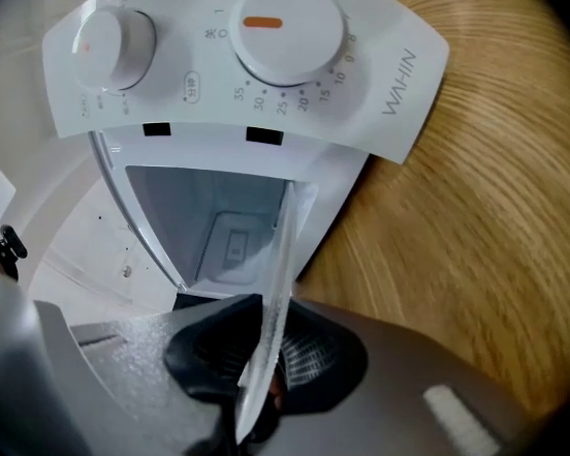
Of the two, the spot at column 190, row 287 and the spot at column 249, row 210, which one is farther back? the spot at column 249, row 210
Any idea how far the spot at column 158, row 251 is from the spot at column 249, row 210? 0.314 m
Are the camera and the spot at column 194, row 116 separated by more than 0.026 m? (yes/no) yes
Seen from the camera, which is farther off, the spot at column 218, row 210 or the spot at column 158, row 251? the spot at column 218, row 210
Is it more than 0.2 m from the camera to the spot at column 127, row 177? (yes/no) no
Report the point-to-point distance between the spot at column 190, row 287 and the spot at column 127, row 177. 0.264 m
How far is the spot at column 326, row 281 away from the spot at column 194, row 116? 0.192 m
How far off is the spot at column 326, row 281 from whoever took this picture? 0.178 m
